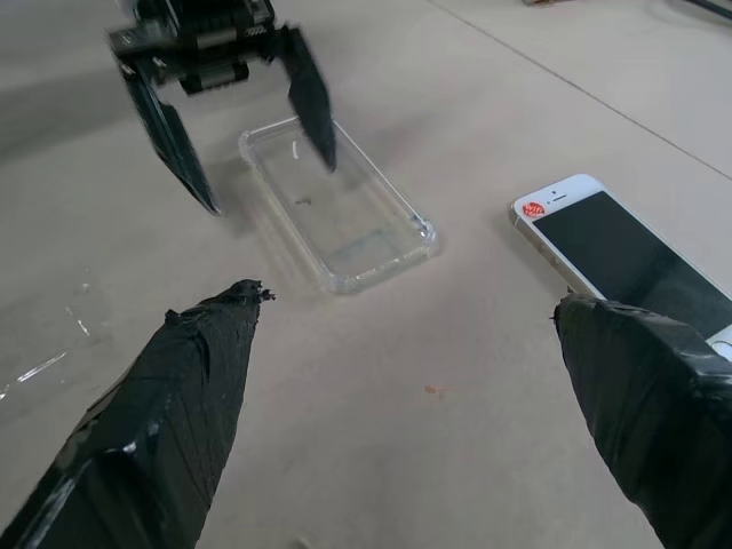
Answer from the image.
Of point (x=356, y=352) and point (x=238, y=502), the one with the larger depth is point (x=356, y=352).
Measured point to point, point (x=415, y=327) and point (x=579, y=291) are 8.1 cm apart.
From where the picture was taken, point (x=546, y=182) is about 24.8 cm away.
Along the camera's viewing axis, point (x=683, y=262) is 21.4 cm out.
The distance between the lens and point (x=31, y=299) is 20.5 cm.
Measured from the camera, point (x=415, y=327) is 19.8 cm away.
Point (x=579, y=291) lies at roughly 21.0 cm from the camera.
